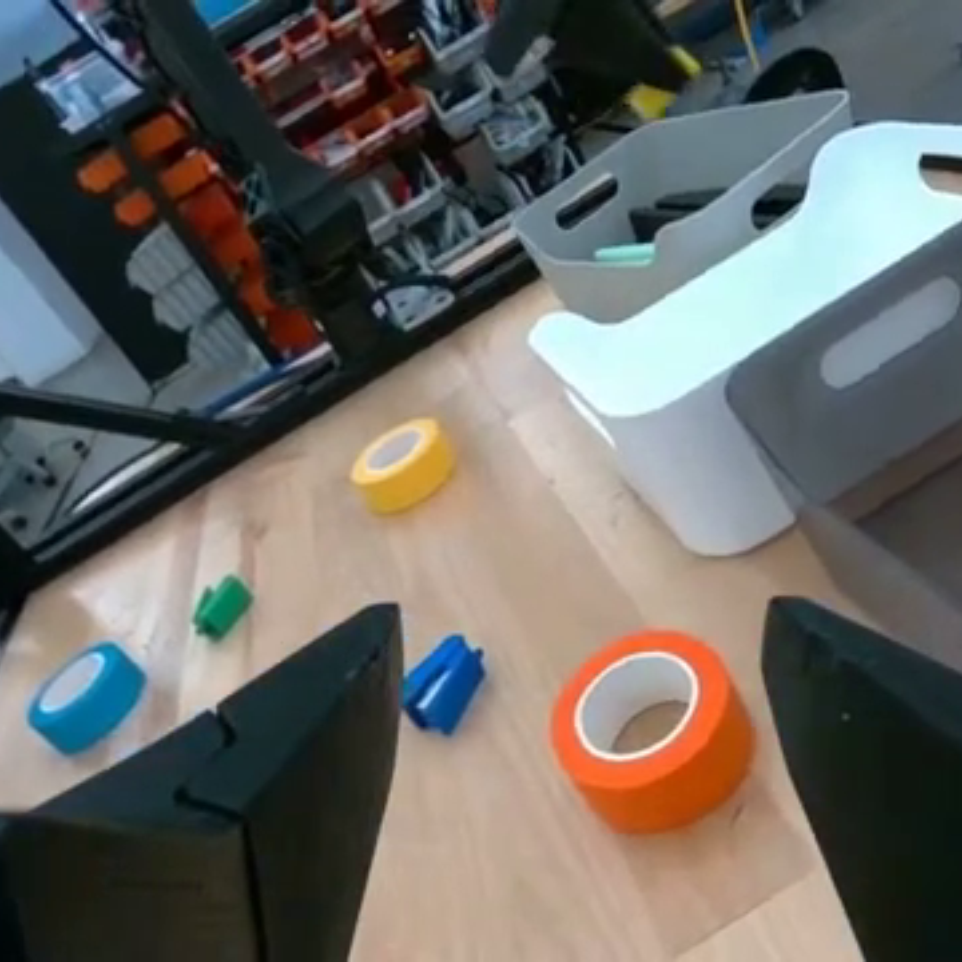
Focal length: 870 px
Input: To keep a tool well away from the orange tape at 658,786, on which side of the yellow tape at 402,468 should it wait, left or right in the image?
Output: left
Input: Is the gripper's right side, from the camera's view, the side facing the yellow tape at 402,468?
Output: no
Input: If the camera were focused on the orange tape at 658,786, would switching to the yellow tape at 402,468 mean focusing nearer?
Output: no
